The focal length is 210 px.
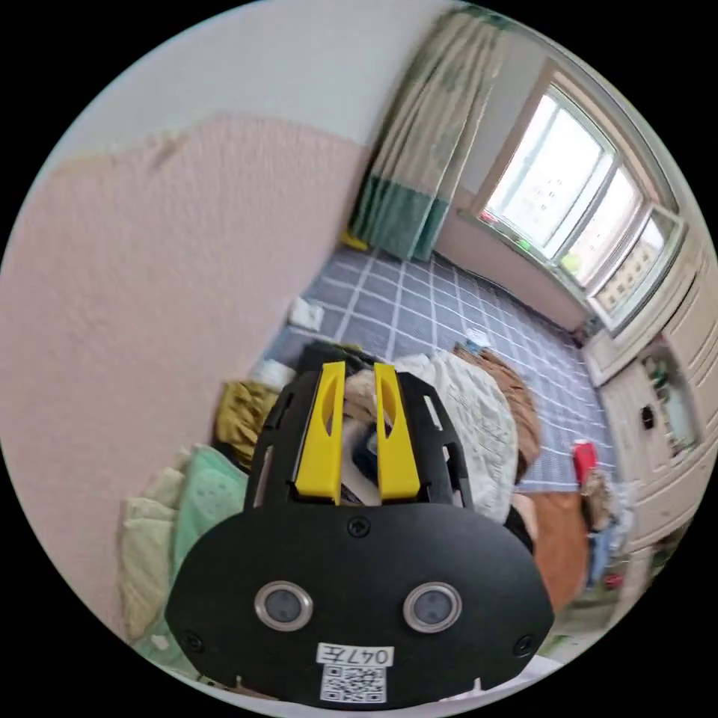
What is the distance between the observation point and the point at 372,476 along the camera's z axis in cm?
37.5

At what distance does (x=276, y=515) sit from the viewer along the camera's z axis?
0.048m

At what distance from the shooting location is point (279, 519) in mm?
47

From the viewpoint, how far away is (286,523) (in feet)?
0.153

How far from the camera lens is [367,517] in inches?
1.94
